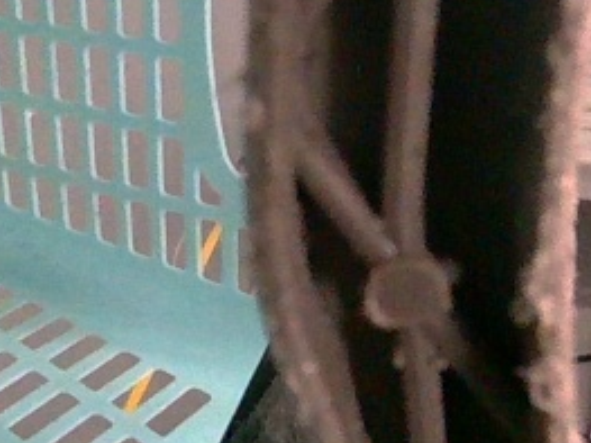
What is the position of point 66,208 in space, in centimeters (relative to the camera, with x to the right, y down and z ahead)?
(-8.3, -0.5, 32.3)

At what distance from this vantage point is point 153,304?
0.31 meters

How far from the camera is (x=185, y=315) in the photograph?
12.05 inches

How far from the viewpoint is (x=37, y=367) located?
0.30 meters

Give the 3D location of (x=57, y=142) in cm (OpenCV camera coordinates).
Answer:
(-8.5, -2.8, 31.4)

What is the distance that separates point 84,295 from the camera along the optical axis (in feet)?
1.06

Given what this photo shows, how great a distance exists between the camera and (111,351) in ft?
1.00

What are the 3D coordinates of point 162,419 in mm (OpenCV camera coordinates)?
(-41, 60, 279)

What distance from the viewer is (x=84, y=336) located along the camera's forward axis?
313 millimetres

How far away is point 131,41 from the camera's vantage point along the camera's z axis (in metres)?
0.28

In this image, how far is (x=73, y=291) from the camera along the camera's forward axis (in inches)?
12.84

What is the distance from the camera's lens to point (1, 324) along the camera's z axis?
315 mm
